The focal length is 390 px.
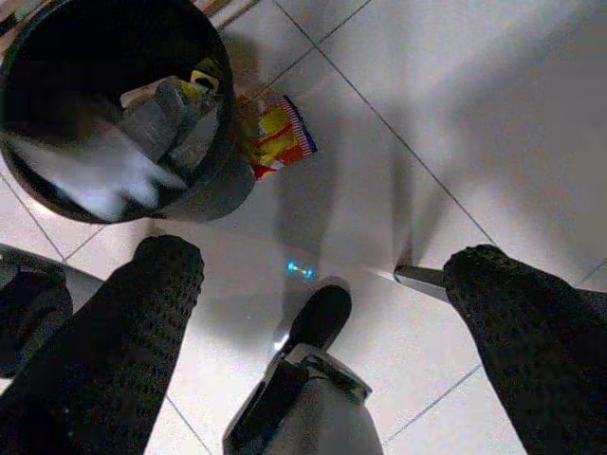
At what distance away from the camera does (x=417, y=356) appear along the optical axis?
22.84 inches

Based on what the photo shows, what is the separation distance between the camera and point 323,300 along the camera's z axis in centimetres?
57.8

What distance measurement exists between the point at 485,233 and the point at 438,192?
0.092m

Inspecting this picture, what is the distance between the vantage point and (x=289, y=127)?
59.5cm

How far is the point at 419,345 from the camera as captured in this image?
0.581 meters

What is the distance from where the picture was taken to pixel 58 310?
320mm

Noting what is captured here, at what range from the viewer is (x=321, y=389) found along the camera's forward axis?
27.2cm

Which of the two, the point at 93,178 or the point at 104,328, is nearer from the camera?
the point at 104,328

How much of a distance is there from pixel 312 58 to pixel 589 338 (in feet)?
2.062

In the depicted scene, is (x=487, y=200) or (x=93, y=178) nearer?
(x=93, y=178)

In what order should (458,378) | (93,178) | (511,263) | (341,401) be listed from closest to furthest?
(511,263)
(341,401)
(93,178)
(458,378)

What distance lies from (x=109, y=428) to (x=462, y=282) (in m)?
0.080

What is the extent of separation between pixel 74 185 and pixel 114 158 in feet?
0.148

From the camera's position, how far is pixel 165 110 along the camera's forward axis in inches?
17.65

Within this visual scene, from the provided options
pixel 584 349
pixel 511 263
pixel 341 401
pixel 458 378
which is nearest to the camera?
pixel 584 349

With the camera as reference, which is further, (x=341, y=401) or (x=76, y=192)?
(x=76, y=192)

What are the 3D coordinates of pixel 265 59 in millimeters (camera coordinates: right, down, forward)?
(-66, -270, 627)

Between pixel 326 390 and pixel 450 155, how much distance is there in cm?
44.1

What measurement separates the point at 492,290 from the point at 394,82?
58.3 cm

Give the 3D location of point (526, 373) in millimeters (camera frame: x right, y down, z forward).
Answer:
(41, 27, 70)

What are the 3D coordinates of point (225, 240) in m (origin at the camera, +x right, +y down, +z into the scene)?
(-0.128, 0.026, 0.613)

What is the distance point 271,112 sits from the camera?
600mm

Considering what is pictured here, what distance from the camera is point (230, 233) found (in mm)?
613
